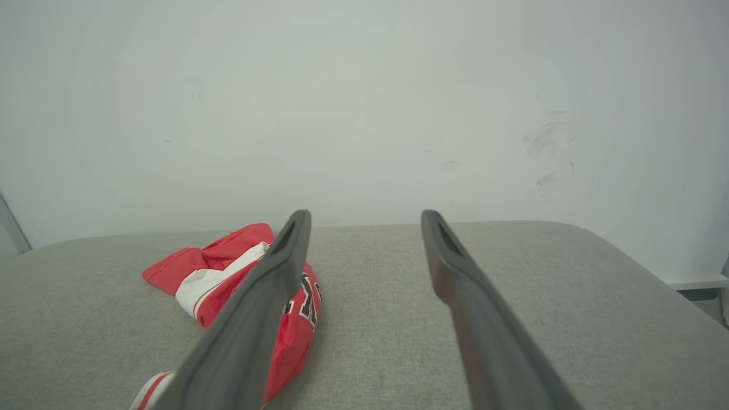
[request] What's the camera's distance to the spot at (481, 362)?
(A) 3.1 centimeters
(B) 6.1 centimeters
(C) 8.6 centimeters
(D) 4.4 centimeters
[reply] B
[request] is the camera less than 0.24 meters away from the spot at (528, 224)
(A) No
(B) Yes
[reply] A
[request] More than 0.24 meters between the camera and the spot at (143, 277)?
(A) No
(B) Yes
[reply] B
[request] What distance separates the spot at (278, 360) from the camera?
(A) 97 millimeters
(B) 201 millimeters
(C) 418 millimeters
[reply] B
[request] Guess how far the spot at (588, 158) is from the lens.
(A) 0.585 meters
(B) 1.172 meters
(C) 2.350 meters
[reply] A
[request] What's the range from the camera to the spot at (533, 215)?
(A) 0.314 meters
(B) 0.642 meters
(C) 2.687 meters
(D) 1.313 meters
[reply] B
